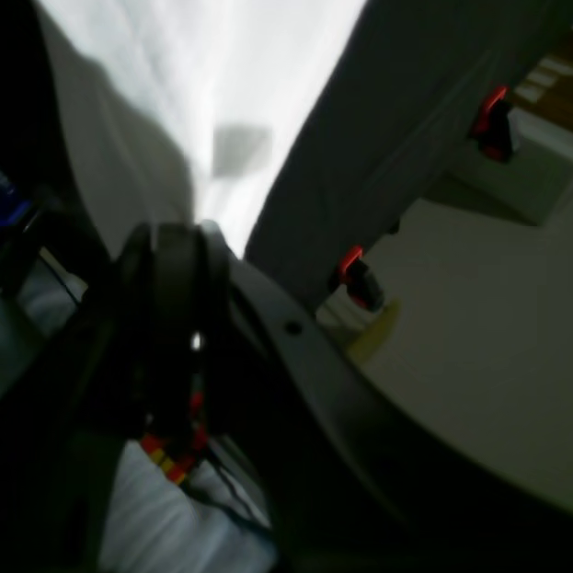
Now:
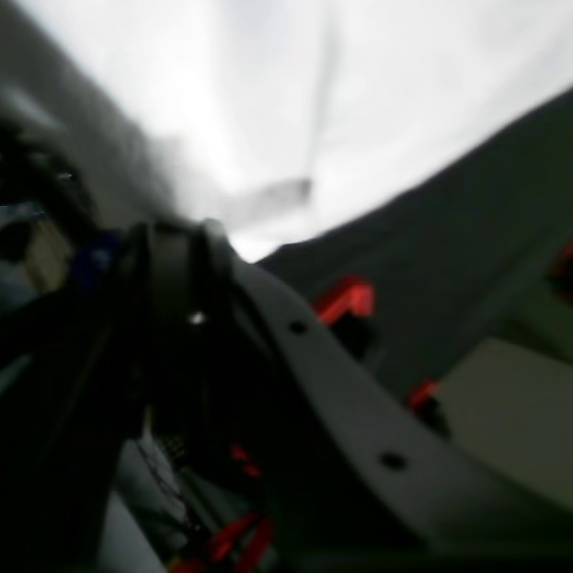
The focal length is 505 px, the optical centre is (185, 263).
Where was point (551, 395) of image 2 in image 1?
[510, 256]
